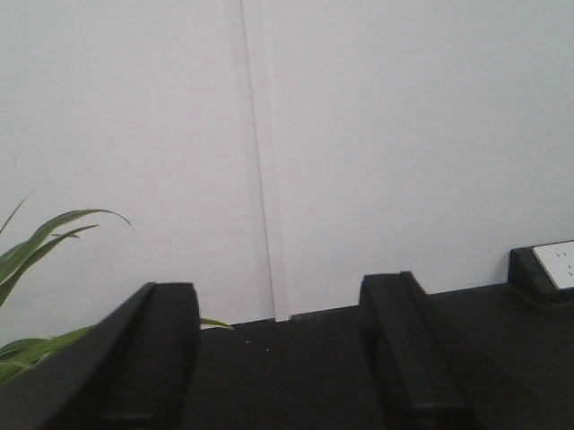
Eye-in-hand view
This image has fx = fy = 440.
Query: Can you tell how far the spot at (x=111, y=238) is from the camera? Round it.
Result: 70 cm
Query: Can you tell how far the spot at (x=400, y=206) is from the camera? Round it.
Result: 76 cm
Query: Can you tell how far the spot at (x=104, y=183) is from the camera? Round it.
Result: 68 cm
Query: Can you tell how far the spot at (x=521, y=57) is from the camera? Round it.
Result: 71 cm
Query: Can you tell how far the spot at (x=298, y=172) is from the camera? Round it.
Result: 72 cm
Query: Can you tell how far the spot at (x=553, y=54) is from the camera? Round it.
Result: 72 cm
